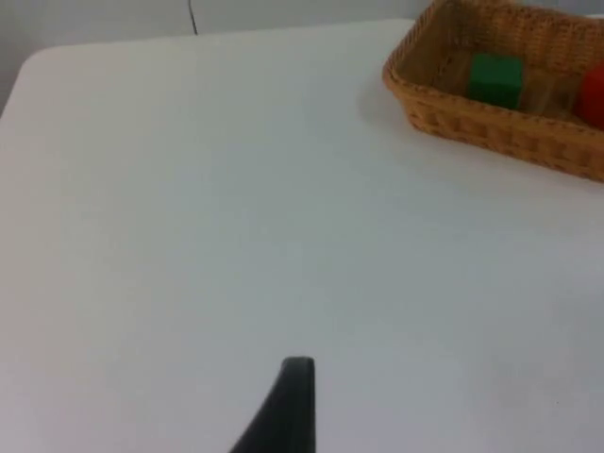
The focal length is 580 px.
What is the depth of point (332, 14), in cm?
73.5
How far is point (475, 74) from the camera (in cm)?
56.1
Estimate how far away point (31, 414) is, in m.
0.42
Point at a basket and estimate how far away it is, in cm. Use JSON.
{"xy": [491, 127], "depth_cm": 54.6}
